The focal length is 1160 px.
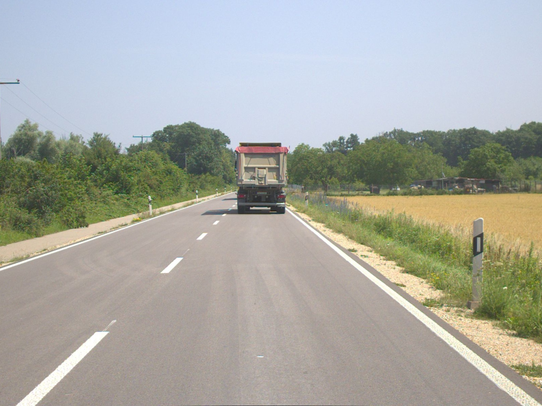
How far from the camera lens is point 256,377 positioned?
9.22m

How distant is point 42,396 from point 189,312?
551 cm

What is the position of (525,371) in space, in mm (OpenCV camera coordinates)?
(2141, 1410, 9776)

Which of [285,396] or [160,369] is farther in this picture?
[160,369]

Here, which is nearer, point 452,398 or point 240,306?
point 452,398

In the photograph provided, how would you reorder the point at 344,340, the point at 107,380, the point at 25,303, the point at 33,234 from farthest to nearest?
the point at 33,234
the point at 25,303
the point at 344,340
the point at 107,380

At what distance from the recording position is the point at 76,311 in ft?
46.6

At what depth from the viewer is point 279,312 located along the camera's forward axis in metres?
13.8

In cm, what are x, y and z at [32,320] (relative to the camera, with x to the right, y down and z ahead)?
(-278, 136, 1349)

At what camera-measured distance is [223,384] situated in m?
8.90

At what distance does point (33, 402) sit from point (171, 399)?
96 cm

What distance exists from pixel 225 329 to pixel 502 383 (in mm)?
4026

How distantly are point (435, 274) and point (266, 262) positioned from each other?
3753mm

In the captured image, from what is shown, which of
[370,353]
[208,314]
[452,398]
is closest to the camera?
[452,398]

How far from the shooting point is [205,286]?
56.6 ft

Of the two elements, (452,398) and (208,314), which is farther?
(208,314)

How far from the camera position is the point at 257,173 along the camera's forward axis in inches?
2263

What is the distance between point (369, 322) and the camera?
12870 millimetres

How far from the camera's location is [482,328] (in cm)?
1288

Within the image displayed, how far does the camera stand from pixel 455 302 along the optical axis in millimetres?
14942

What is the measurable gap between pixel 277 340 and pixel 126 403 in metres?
3.55

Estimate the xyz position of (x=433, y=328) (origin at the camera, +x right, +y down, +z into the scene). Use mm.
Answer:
(1724, 1318, 12330)

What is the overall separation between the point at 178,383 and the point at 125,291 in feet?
26.3
